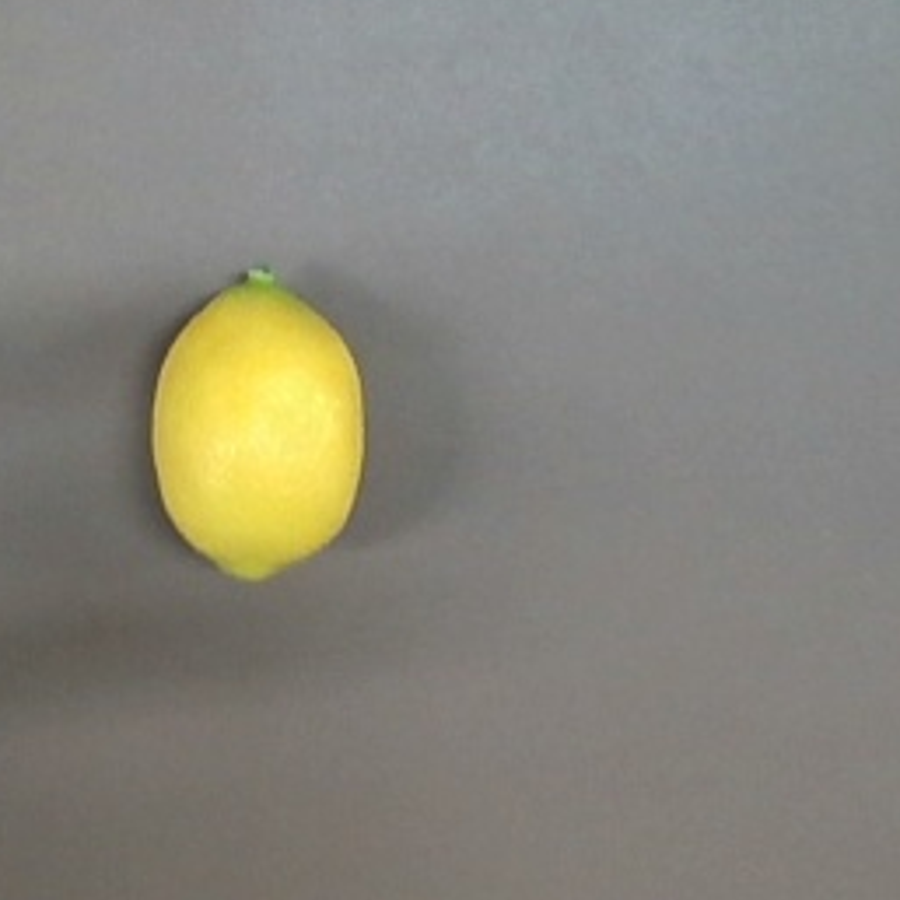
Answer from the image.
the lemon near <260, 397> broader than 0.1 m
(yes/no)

No.

